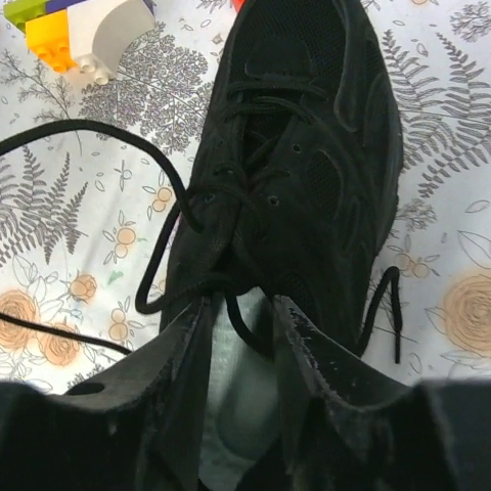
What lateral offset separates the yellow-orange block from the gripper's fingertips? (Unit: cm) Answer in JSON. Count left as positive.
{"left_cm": 12.8}

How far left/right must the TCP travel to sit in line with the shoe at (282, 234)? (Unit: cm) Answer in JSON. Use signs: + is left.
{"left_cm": -1.5}

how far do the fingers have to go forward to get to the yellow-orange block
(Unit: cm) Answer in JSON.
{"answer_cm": 20.8}

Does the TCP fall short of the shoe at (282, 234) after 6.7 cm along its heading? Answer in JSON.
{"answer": false}

